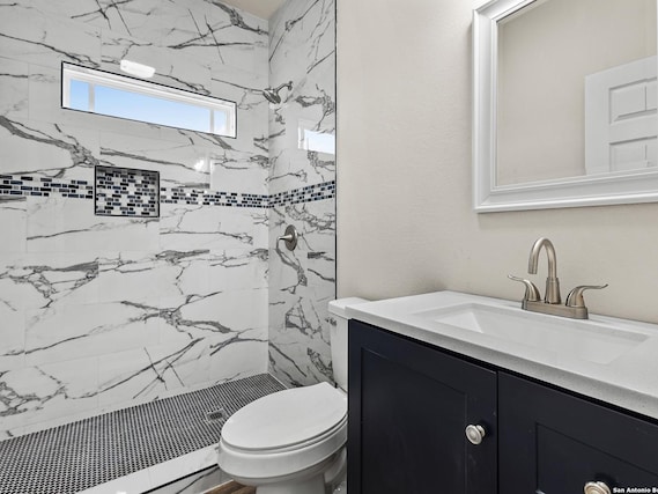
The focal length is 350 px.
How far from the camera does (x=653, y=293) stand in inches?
33.1

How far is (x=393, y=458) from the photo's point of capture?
34.2 inches

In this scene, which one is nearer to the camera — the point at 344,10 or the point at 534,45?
the point at 534,45

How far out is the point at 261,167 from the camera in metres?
2.64

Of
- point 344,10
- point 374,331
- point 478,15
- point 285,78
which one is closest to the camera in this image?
point 374,331

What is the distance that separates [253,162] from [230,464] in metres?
1.99

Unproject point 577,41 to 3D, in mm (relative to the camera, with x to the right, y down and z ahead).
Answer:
(730, -604, 991)

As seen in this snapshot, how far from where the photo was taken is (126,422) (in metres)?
2.02

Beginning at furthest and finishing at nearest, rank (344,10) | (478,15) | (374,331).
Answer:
(344,10)
(478,15)
(374,331)

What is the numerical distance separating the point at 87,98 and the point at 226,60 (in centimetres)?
91

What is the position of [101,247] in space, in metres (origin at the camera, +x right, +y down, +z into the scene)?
(-1.35, 0.00, 2.12)

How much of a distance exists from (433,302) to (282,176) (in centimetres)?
167

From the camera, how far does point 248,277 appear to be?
8.56 ft

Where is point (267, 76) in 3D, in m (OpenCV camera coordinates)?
(-0.47, -1.30, 2.68)

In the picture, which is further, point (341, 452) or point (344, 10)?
point (344, 10)

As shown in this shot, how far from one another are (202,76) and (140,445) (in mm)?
2255

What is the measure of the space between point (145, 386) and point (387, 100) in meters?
2.22

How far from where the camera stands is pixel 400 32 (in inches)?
61.1

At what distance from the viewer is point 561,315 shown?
91 cm

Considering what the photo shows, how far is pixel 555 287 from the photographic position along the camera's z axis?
0.95m

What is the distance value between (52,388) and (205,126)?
1.83 metres

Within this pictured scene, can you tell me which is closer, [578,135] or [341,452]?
[578,135]

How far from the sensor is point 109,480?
5.04 ft
